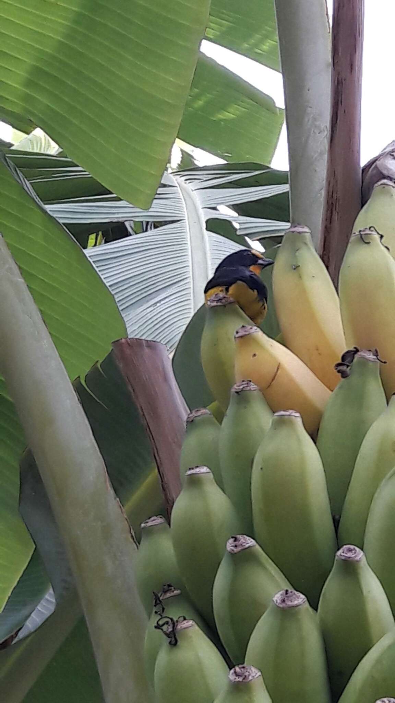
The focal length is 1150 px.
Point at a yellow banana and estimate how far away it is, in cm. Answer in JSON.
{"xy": [308, 305], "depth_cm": 67.7}
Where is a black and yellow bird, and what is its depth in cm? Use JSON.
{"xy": [242, 282], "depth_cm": 67.7}
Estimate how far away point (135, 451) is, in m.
0.907
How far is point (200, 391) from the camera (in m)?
0.886
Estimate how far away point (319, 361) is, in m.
0.686
